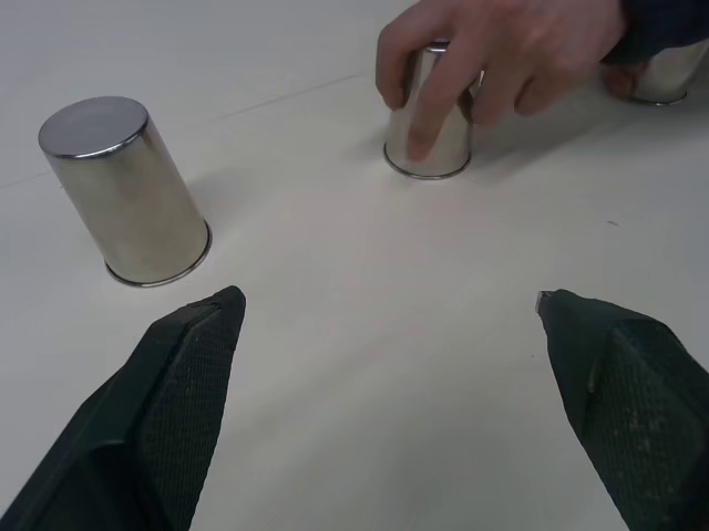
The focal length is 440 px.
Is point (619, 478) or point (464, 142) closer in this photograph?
point (619, 478)

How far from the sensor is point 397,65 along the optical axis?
0.793ft

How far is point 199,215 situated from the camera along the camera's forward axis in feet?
0.827

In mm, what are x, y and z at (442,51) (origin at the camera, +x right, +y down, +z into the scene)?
(46, -114, 229)

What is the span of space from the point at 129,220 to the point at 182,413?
0.170 meters

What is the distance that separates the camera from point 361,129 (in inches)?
12.43

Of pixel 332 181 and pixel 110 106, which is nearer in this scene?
pixel 110 106

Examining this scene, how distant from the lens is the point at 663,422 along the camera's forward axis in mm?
62

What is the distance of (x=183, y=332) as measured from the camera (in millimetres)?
73

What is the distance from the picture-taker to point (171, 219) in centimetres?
22.2

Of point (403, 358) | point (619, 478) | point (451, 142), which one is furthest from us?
point (451, 142)

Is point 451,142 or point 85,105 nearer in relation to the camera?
point 85,105

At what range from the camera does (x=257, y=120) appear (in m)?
0.325

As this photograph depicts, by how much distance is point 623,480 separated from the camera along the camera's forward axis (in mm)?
70

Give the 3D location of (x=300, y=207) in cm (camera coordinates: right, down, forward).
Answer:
(-3.3, -3.7, 26.8)

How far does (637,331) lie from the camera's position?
0.234ft

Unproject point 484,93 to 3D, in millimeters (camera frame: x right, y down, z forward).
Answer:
(72, -97, 241)

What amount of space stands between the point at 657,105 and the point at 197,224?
34.3 centimetres

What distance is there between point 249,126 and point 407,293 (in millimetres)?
183

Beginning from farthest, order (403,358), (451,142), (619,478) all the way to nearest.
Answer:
(451,142) → (403,358) → (619,478)

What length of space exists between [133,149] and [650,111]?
351 millimetres

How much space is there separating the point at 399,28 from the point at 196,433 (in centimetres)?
22.8

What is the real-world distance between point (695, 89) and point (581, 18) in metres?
0.206
